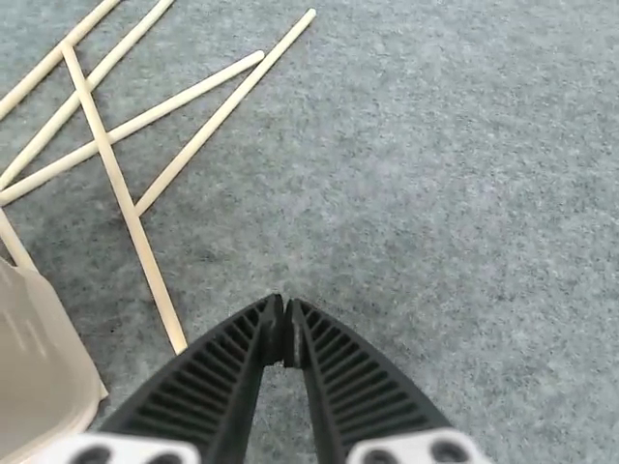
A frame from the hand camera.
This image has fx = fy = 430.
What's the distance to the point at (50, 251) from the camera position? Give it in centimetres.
18.8
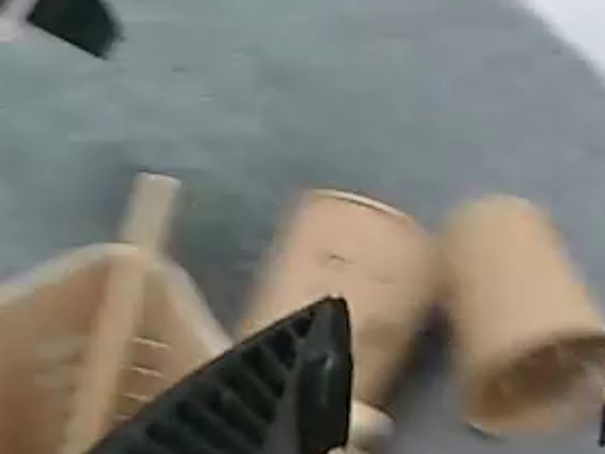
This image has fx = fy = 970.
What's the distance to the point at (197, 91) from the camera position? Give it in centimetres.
50.7
